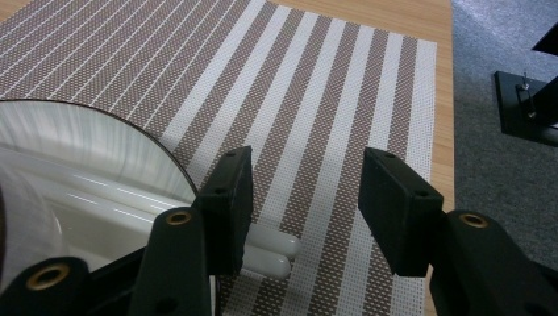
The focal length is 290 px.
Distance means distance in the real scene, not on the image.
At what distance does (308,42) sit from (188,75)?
0.09 metres

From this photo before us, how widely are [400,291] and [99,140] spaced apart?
153 millimetres

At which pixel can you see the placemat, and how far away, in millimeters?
[316, 112], 176 millimeters

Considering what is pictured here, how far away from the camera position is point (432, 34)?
22.4cm

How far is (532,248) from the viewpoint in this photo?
2.539 feet

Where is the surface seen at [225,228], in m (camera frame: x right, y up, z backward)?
(-0.013, -0.018, -0.072)

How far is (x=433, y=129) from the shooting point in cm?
17.6

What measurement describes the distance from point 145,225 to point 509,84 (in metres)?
1.34

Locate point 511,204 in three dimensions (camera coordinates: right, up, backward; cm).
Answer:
(68.4, -13.9, -83.4)

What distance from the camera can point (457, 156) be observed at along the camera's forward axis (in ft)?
2.97

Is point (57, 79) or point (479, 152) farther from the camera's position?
point (479, 152)

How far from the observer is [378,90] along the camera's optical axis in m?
0.19

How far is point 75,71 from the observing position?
0.18 meters

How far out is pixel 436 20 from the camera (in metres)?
0.23

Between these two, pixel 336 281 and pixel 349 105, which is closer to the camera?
pixel 336 281

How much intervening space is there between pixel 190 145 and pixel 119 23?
0.12 metres

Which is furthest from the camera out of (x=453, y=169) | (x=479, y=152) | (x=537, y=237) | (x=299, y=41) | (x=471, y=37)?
(x=471, y=37)

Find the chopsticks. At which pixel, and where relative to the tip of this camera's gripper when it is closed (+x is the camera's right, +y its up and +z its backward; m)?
[274, 253], offset (-0.010, -0.030, 0.004)

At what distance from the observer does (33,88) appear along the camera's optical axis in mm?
173
